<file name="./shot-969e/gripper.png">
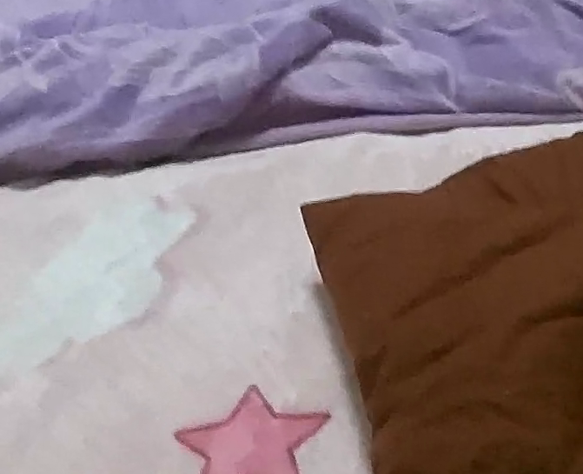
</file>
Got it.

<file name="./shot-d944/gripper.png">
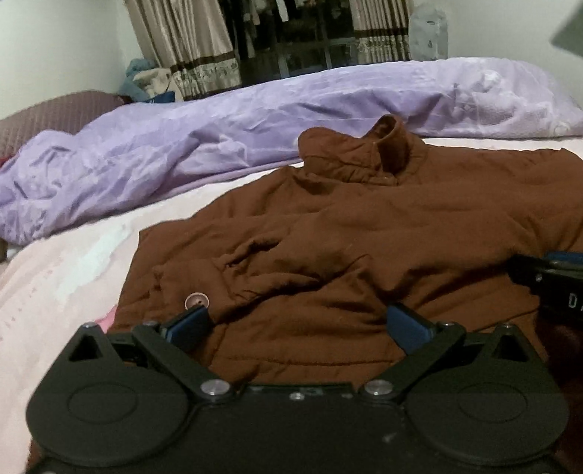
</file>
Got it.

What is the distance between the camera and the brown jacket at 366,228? 18.2 centimetres
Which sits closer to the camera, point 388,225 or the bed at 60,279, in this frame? point 388,225
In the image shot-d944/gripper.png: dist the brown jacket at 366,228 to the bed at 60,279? 38.5 centimetres
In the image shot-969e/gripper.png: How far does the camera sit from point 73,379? 25.8 centimetres
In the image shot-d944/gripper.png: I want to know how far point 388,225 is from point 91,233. 42.2 centimetres
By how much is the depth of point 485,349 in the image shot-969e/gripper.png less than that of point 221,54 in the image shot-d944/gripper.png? 156.5 centimetres
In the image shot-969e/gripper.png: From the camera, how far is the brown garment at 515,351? 18.0 centimetres
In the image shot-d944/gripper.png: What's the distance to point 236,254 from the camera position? 19.3 centimetres
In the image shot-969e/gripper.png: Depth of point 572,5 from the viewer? 42.7 centimetres
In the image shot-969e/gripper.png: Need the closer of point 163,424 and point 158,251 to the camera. point 163,424
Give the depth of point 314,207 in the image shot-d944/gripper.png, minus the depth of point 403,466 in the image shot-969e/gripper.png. 7.8 centimetres
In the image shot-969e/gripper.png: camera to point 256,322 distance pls 27.3 centimetres
